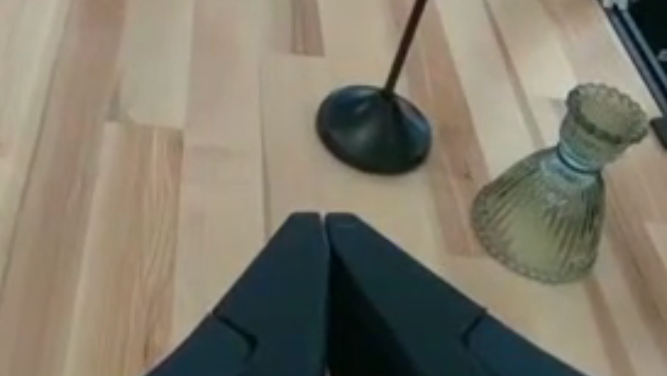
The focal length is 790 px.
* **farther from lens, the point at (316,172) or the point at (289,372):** the point at (316,172)
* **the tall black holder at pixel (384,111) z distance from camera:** 47.6 cm
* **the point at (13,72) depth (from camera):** 45.5 cm
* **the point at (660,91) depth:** 59.3 cm
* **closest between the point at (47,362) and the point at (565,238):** the point at (47,362)
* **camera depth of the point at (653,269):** 46.6 cm
